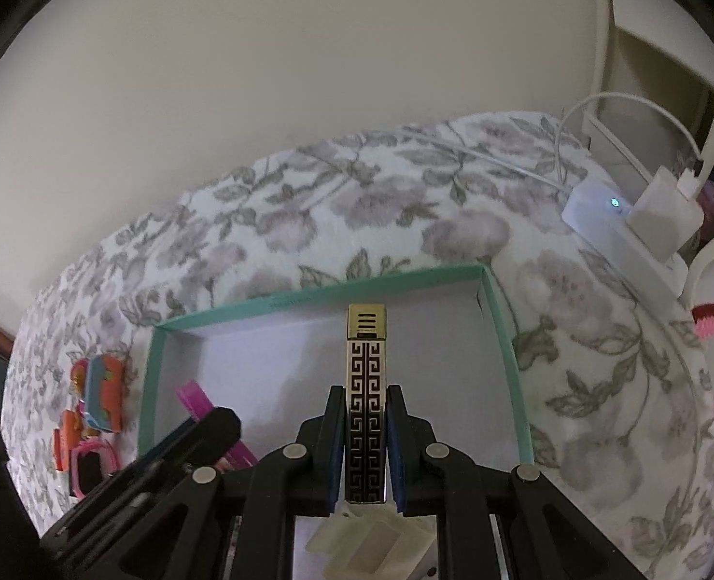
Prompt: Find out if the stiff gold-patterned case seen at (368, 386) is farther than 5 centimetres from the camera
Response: yep

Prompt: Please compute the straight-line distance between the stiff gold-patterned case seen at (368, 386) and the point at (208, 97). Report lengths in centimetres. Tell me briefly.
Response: The stiff gold-patterned case seen at (368, 386) and the point at (208, 97) are 35.4 centimetres apart.

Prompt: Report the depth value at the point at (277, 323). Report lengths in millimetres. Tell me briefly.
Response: The point at (277, 323) appears at a camera distance of 190 millimetres.

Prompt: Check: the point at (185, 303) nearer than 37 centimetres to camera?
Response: yep

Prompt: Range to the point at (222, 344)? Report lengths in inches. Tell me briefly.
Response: The range from the camera to the point at (222, 344) is 7.7 inches.

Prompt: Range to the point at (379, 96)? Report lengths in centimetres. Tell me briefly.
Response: The camera is separated from the point at (379, 96) by 28.8 centimetres.

